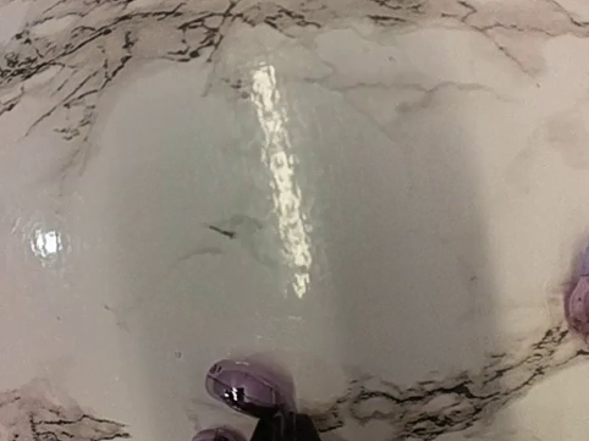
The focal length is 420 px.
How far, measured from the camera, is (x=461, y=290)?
95 millimetres

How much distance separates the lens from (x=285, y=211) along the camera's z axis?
100mm

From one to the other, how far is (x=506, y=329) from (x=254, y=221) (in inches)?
2.67

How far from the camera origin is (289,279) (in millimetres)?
100

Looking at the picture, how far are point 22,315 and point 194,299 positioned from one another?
6.0 centimetres

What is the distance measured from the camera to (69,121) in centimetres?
10.9

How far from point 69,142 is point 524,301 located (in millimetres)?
130

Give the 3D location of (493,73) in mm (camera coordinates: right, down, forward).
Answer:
(51, -37, 95)

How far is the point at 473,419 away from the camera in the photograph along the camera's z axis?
3.64 inches

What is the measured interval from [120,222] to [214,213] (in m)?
0.027

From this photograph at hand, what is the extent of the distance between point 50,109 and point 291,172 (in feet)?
0.252

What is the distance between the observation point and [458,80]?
0.096 metres

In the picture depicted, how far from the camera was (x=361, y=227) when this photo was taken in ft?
0.321

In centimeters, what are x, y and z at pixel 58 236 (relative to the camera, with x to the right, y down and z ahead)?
(-6.8, 0.5, 10.8)

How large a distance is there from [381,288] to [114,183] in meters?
0.074

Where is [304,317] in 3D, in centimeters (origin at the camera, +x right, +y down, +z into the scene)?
(0.3, 2.3, 9.9)

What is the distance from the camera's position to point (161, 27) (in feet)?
0.349

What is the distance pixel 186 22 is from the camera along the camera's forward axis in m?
0.106
